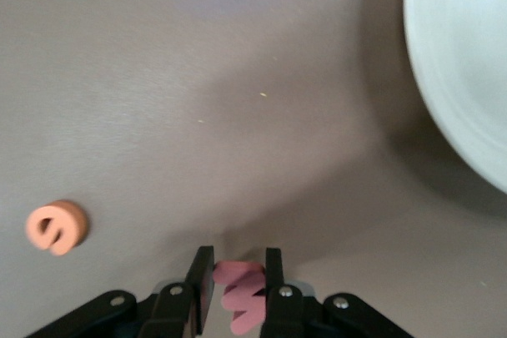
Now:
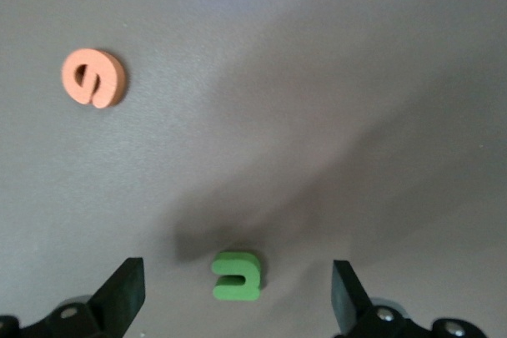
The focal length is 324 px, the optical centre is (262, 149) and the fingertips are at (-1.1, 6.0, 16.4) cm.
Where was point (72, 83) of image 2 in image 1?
[34, 232]
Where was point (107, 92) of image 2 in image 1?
[69, 238]
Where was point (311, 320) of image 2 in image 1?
out of view
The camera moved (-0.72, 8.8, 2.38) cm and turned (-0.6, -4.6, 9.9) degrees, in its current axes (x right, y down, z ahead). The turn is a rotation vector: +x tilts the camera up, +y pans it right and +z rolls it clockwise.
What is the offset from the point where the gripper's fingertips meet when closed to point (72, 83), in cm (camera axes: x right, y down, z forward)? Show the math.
Match in image 1: (34, 232)
Lens distortion: small
Without the rotation = (34, 232) rotated by (0.6, 4.6, -9.9) degrees = (87, 258)
Shift in y = 258 − 83 = 175 px
Pixels from centre = 258 − 149 = 109 px
Depth = (focal length × move down − pixels from centre × move ahead) ÷ shift = (324 × 8.8 − 109 × 2.38) ÷ 175 = (2851.2 − 259.42) ÷ 175 = 2591.78 ÷ 175 = 14.8 cm
Right of the camera = (x − centre x) × depth ÷ focal length = (72 − 262) × 14.8 ÷ 324 = -8.7 cm
Down from the camera = (y − centre y) × depth ÷ focal length = (83 − 149) × 14.8 ÷ 324 = -3.0 cm
Offset = (right, down, depth) − fingertips = (-8.7, -3.0, 14.8) − (-1.1, 6.0, 16.4) = (-7.6, -9.0, -1.6) cm
Is that point where the fingertips would close? no
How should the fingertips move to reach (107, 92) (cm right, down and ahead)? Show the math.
Match in image 1: (69, 238)
Lens distortion: small
Without the rotation = (69, 238) rotated by (0.6, 4.6, -9.9) degrees = (120, 259)
Shift in y = 259 − 92 = 167 px
Pixels from centre = 259 − 149 = 110 px
Depth = (focal length × move down − pixels from centre × move ahead) ÷ shift = (324 × 8.8 − 110 × 2.38) ÷ 167 = (2851.2 − 261.8) ÷ 167 = 2589.4 ÷ 167 = 15.5 cm
Right of the camera = (x − centre x) × depth ÷ focal length = (107 − 262) × 15.5 ÷ 324 = -7.4 cm
Down from the camera = (y − centre y) × depth ÷ focal length = (92 − 149) × 15.5 ÷ 324 = -2.7 cm
Offset = (right, down, depth) − fingertips = (-7.4, -2.7, 15.5) − (-1.1, 6.0, 16.4) = (-6.3, -8.7, -0.9) cm
Is that point where the fingertips would close? no
